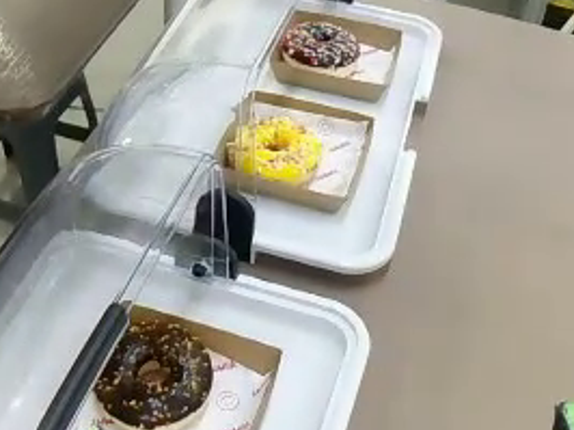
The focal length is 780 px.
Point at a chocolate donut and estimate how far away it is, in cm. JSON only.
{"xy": [152, 390], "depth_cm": 57.9}
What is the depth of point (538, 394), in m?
0.64
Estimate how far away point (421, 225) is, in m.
0.77
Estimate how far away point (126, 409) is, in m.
0.57
